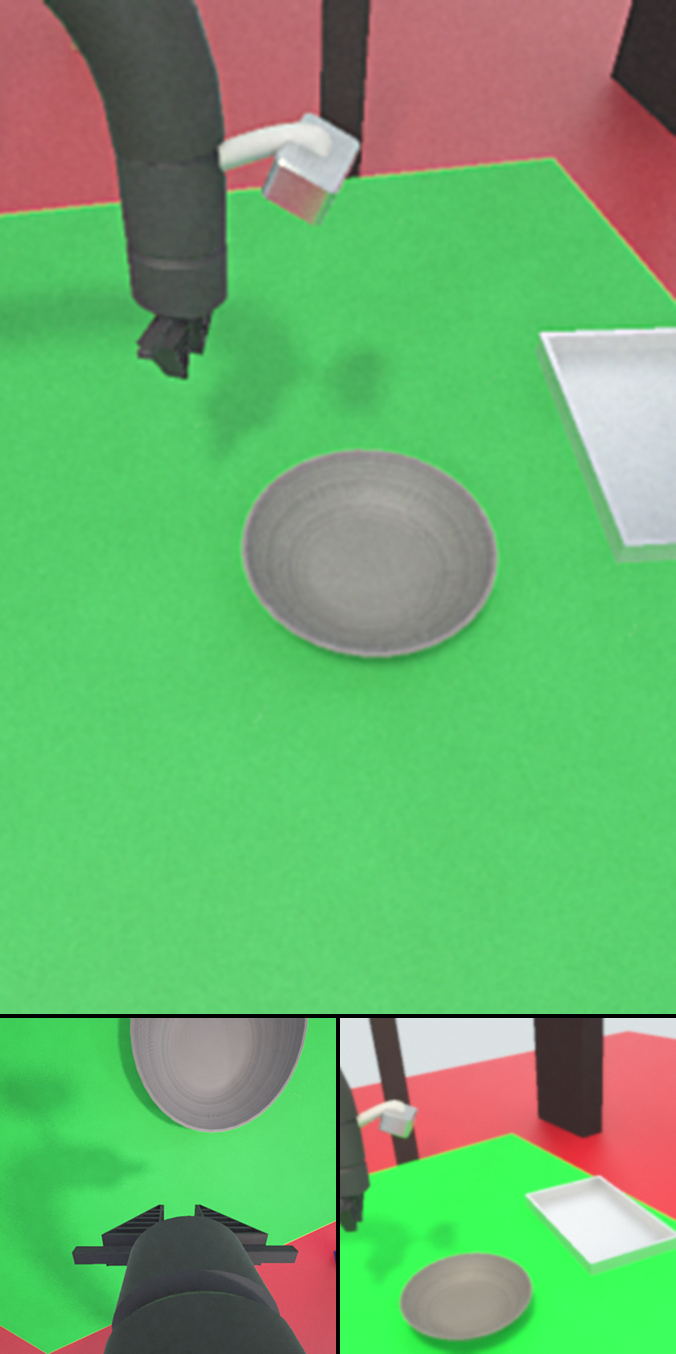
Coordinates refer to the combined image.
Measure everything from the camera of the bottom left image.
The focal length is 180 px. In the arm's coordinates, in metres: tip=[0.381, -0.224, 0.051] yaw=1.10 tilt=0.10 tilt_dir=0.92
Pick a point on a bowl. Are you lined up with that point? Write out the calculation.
Bowl: pixel (216, 1066)
Going straight down, the gripper lands at: (165, 1169)
Offset right in the image: about 0.059 m
Offset up in the image: about 0.123 m
Image right, in the arm's axes = (cos(yaw), sin(yaw)) = (cos(1.10), sin(1.10)) = (0.454, 0.891)
Image up, in the arm's axes = (-sin(yaw), cos(yaw)) = (-0.891, 0.454)
Move = offset right * image right + offset up * image up = 0.059 * (0.454, 0.891) + 0.123 * (-0.891, 0.454) = (-0.083, 0.108) m
New position = tip + move = (0.381, -0.224) + (-0.083, 0.108) = (0.298, -0.116) m
Length of the move = sqrt((-0.083)^2 + 0.108^2) = 0.136 m
Lined up (within 0.02 m)? 0.136 >= 0.02, so no
